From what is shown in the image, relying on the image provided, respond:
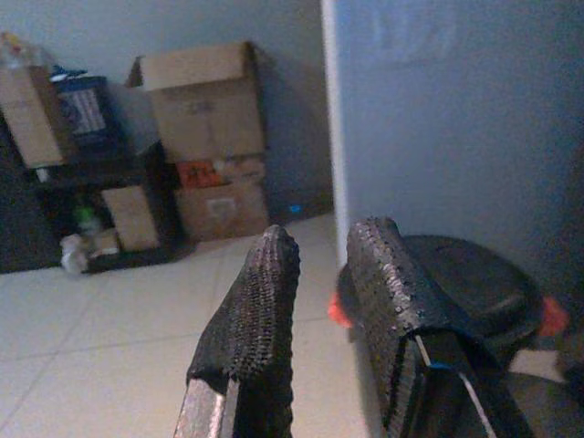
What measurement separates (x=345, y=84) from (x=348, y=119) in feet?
0.269

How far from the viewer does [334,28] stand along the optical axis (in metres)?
0.846

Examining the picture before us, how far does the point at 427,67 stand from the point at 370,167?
270 mm

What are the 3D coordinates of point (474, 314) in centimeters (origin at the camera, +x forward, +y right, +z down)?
(63.1, 30.6, 16.4)

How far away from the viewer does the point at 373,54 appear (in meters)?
0.864

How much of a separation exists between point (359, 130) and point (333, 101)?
0.103 meters

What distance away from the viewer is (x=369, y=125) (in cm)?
93.1

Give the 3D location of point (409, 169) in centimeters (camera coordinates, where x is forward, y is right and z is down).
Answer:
(98.3, 30.2, -12.9)

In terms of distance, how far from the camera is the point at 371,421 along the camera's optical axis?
32.86 inches

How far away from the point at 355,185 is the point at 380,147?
0.384 ft

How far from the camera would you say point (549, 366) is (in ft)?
3.293

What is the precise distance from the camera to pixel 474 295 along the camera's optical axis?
2.187 ft

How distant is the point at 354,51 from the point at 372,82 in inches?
3.29

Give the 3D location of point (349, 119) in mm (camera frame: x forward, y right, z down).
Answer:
(921, 134, -245)

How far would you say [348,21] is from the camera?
832 mm

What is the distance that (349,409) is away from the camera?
979mm

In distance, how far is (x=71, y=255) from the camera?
163.7 cm

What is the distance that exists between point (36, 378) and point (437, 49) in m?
1.487
